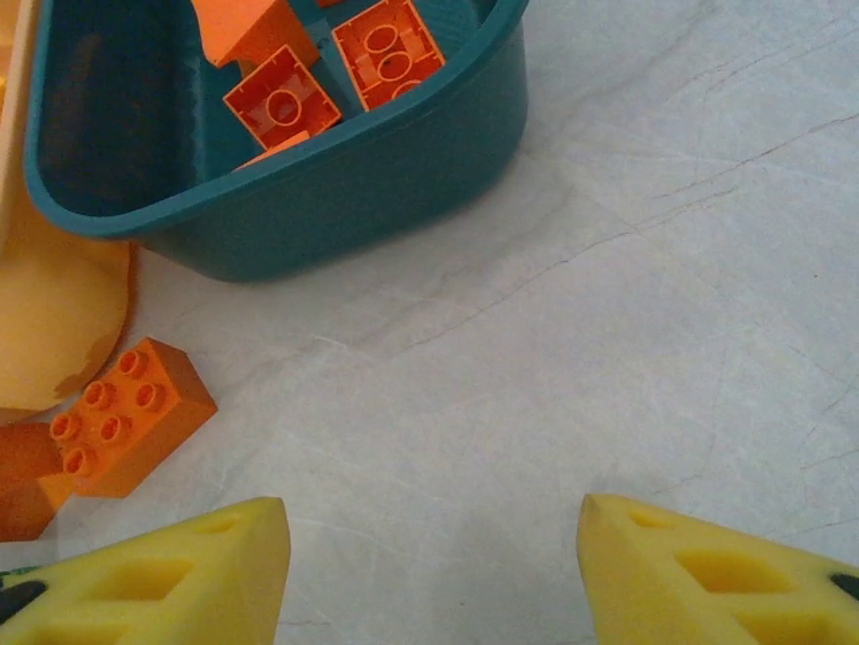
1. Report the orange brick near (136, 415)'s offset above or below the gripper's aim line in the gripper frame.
It's 3.2 centimetres down.
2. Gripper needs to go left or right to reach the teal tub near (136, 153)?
Left, I think.
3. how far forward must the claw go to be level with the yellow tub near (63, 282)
Around 9.6 centimetres to go.
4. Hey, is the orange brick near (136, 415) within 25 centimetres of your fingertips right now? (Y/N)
Y.
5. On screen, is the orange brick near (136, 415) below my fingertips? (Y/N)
N.
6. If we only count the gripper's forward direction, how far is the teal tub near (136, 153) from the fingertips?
About 14.1 centimetres, forward only.
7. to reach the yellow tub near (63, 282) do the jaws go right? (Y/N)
N.
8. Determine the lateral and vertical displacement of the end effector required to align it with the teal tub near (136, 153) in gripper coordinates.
It's 11.3 centimetres left and 4.2 centimetres up in the gripper's frame.
